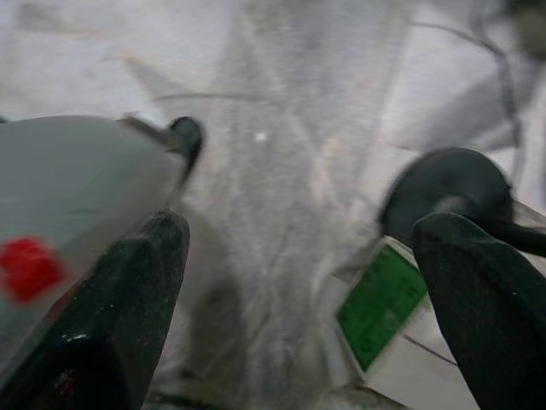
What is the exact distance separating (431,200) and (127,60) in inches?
23.52

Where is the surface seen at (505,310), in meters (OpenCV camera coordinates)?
(0.042, 0.020, 0.063)

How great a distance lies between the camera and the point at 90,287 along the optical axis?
0.205ft

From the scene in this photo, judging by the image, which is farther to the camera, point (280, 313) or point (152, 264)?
point (280, 313)

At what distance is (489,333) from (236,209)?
22.64 inches

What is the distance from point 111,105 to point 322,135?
1.209 ft

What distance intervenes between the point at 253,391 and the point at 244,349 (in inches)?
3.73

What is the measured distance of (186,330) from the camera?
65.8cm

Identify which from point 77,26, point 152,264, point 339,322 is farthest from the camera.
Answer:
point 339,322

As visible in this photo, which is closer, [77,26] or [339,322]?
[77,26]

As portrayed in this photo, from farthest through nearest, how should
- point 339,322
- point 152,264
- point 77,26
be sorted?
point 339,322, point 77,26, point 152,264

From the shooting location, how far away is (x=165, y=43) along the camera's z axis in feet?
1.931

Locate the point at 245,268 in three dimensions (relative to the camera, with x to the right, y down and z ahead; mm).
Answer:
(-52, 126, 654)

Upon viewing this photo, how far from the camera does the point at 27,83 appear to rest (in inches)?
22.45

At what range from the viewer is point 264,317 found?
67.7cm

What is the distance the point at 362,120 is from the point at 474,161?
23.4cm

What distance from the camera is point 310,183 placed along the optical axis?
645 millimetres

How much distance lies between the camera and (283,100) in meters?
0.619

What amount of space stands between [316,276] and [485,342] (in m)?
0.620

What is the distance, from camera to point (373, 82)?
640mm

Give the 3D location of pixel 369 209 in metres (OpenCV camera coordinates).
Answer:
(0.186, 0.016, 0.672)

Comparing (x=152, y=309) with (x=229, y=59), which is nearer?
(x=152, y=309)

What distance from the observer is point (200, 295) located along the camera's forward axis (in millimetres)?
649
